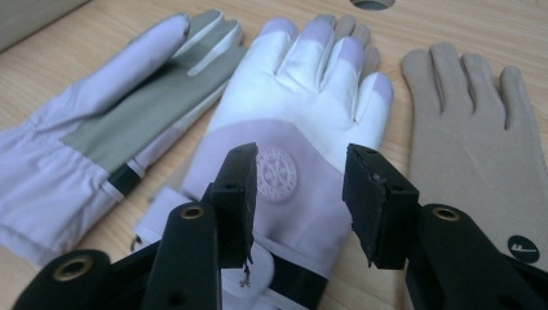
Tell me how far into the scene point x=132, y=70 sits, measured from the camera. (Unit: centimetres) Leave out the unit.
20.1
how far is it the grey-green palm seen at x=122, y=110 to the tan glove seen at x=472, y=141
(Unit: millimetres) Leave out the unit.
242
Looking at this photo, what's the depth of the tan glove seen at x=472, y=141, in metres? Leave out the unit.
0.182
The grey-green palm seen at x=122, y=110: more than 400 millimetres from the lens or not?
No
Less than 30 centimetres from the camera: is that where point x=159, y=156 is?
Yes
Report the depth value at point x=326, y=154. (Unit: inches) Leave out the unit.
6.5
